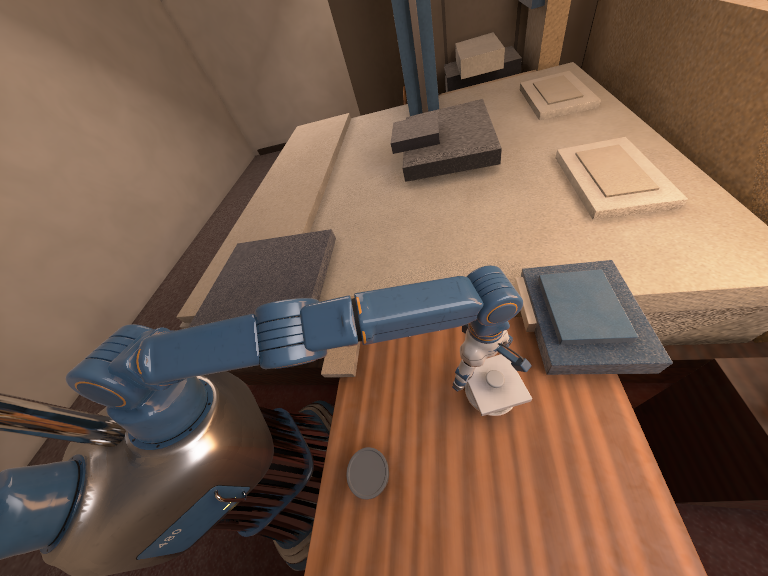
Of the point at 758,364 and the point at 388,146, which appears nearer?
the point at 758,364

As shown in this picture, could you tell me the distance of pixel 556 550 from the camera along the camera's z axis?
49.6cm

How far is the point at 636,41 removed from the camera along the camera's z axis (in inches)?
59.76

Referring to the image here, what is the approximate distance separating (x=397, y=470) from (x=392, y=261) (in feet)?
2.53

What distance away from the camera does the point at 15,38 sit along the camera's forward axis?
191.8cm

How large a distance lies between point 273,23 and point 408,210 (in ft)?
10.99

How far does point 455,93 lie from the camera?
215.2cm

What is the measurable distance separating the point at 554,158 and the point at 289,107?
3.66 meters

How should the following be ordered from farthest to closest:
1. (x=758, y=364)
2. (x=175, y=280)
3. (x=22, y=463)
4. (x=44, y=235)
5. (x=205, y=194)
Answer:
(x=205, y=194)
(x=175, y=280)
(x=44, y=235)
(x=22, y=463)
(x=758, y=364)

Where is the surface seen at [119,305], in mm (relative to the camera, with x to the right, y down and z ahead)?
(-2286, 151, 2373)

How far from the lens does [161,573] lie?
4.123 feet

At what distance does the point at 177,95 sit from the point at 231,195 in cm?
112.8

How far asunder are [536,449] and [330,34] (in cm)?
417.5

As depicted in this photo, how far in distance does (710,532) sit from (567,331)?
1.05 meters

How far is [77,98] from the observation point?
222.1cm

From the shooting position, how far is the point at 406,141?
4.826 feet

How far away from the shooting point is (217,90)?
362.8cm

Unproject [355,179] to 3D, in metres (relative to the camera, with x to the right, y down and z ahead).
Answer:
(-0.177, -0.674, 1.706)

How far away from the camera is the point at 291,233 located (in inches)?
55.96

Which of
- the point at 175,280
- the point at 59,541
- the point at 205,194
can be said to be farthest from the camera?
the point at 205,194

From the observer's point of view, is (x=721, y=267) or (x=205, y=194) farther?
(x=205, y=194)

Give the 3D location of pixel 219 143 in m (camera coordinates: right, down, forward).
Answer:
(-2.166, -1.903, 3.615)

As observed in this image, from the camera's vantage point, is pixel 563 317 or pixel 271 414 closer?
pixel 563 317
